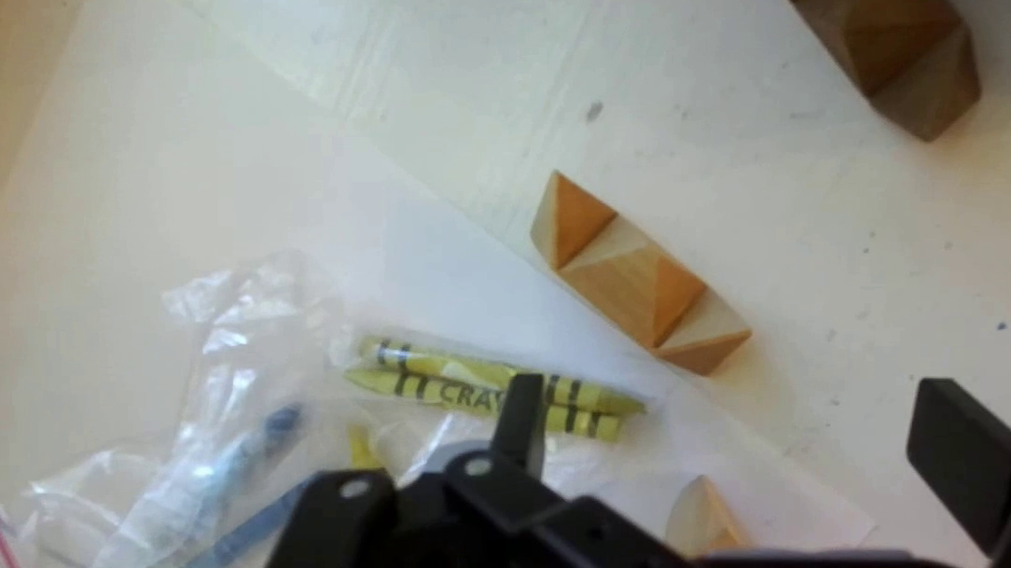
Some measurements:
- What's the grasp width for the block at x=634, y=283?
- 2.2 centimeters
